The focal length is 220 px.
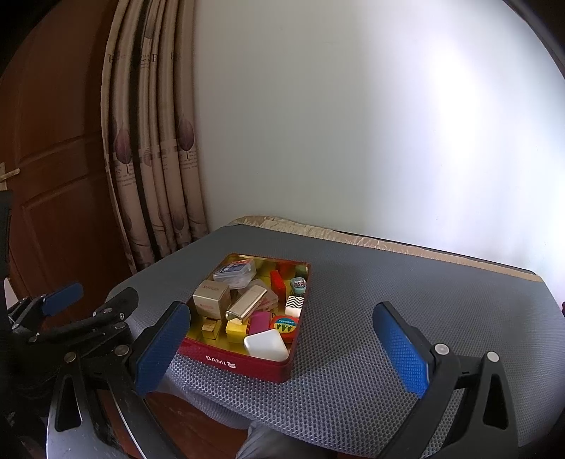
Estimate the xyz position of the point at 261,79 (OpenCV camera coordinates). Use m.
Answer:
(-0.078, -0.568, 0.636)

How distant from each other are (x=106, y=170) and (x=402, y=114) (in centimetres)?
104.8

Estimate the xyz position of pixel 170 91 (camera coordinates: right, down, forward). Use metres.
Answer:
(-0.485, -0.622, 0.689)

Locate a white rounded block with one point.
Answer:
[266,345]

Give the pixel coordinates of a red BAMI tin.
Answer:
(233, 360)

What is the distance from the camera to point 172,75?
0.672 meters

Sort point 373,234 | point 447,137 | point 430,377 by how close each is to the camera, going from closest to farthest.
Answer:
point 430,377 → point 447,137 → point 373,234

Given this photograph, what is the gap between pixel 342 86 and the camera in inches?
21.40

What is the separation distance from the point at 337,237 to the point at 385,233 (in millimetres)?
166

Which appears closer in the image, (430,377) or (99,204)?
(430,377)

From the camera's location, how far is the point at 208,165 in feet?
2.901

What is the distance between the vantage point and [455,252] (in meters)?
0.576

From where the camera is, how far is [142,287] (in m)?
0.447

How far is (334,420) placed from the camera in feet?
0.636

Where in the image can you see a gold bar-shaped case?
(247, 305)

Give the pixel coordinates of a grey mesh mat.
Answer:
[391,276]

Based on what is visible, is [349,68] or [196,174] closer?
[349,68]

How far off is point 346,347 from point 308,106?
26.45 inches

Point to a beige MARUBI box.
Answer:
(210, 300)

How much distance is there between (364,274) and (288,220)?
0.333 meters

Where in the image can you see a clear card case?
(235,271)

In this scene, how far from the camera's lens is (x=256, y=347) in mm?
249

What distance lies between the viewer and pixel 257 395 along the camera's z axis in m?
0.236
